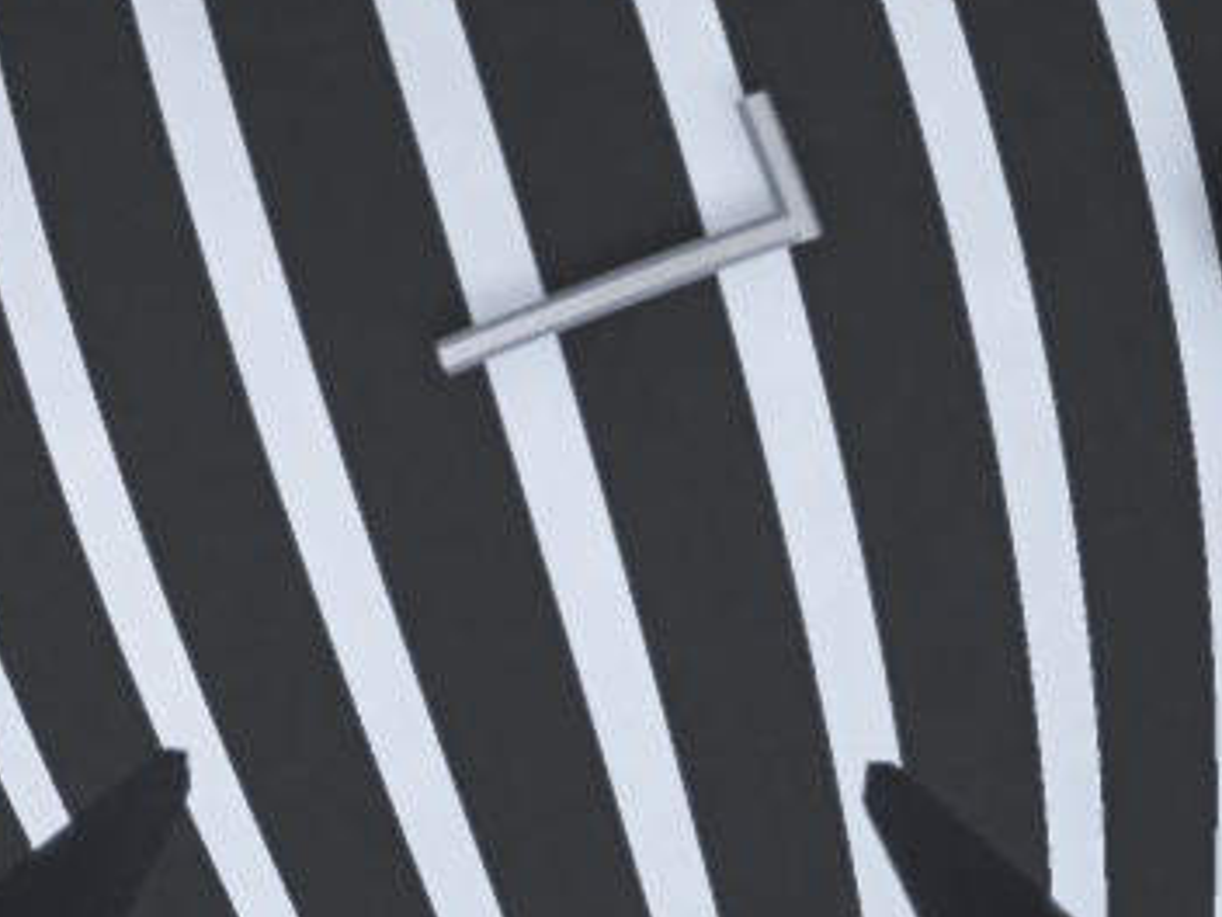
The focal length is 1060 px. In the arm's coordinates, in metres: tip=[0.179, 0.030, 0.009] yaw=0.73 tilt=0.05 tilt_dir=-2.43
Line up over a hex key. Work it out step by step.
Hex key: pixel (661, 265)
Spot straight below the gripper: (546, 621)
Error right in the picture ~ 0.016 m
Error up in the picture ~ 0.060 m
Picture right, in the arm's axes = (cos(yaw), sin(yaw)) = (cos(0.73), sin(0.73)) = (0.745, 0.667)
Picture up, in the arm's axes = (-sin(yaw), cos(yaw)) = (-0.667, 0.745)
Move = error right * picture right + error up * picture up = 0.016 * (0.745, 0.667) + 0.060 * (-0.667, 0.745) = (-0.028, 0.055) m
Target = tip + move = (0.179, 0.030) + (-0.028, 0.055) = (0.151, 0.085) m
Length of the move = sqrt((-0.028)**2 + 0.055**2) = 0.062 m
Lined up to begin with (within 0.02 m)? 0.062 >= 0.02, so no
